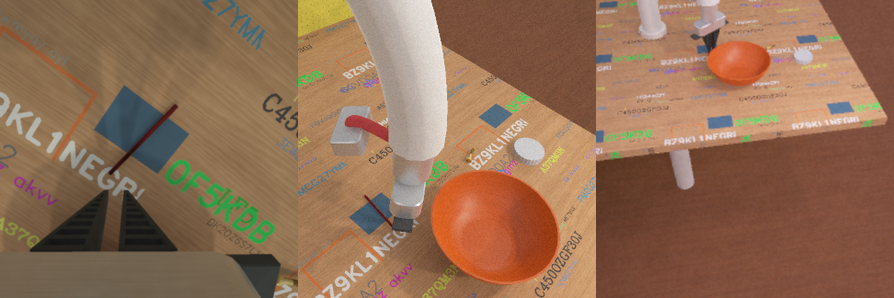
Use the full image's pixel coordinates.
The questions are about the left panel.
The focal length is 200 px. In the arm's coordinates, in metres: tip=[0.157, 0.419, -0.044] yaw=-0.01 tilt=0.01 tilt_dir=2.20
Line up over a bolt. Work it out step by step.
Bolt: at (291, 282)
Going straight down, the gripper lands at: (117, 181)
Offset right in the picture ≈ 0.163 m
Offset up in the picture ≈ -0.099 m
Picture right, in the arm's axes = (cos(yaw), sin(yaw)) = (cos(-0.01), sin(-0.01)) = (1.000, -0.010)
Picture up, in the arm's axes = (-sin(yaw), cos(yaw)) = (0.010, 1.000)
Move = offset right × picture right + offset up × picture up = 0.163 × (1.000, -0.010) + (-0.099) × (0.010, 1.000) = (0.162, -0.101) m
Target = tip + move = (0.157, 0.419) + (0.162, -0.101) = (0.319, 0.318) m
Length of the move = √(0.162² + (-0.101)²) = 0.191 m
Lined up before the move (within 0.02 m)? 0.191 ≥ 0.02, so no
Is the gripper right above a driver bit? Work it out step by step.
Driver bit: at (143, 139)
Going straight down, the gripper lands at: (117, 181)
Offset right in the picture ≈ 0.022 m
Offset up in the picture ≈ 0.038 m
Picture right, in the arm's axes = (cos(yaw), sin(yaw)) = (cos(-0.01), sin(-0.01)) = (1.000, -0.010)
Picture up, in the arm's axes = (-sin(yaw), cos(yaw)) = (0.010, 1.000)
Move = offset right × picture right + offset up × picture up = 0.022 × (1.000, -0.010) + 0.038 × (0.010, 1.000) = (0.022, 0.038) m
Target = tip + move = (0.157, 0.419) + (0.022, 0.038) = (0.179, 0.457) m
Length of the move = √(0.022² + 0.038²) = 0.044 m
Lined up (within 0.02 m)? 0.044 ≥ 0.02, so no
